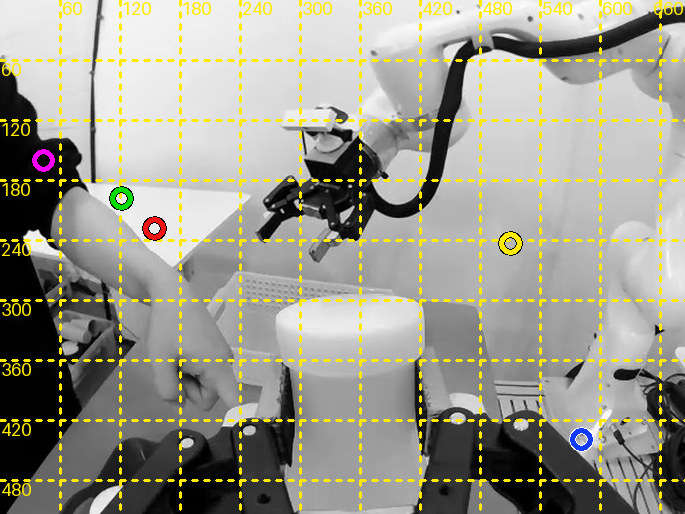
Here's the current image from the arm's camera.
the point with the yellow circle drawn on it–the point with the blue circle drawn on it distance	91.7 centimeters
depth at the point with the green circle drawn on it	130.0 centimeters
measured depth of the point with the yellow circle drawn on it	147.3 centimeters
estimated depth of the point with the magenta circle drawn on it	43.1 centimeters
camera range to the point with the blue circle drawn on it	66.4 centimeters
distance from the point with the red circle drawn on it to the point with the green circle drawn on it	35.0 centimeters
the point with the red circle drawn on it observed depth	108.1 centimeters
